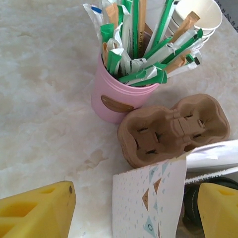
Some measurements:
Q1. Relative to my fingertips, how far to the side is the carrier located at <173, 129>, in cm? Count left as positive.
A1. -6.6

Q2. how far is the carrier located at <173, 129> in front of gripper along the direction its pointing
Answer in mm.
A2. 238

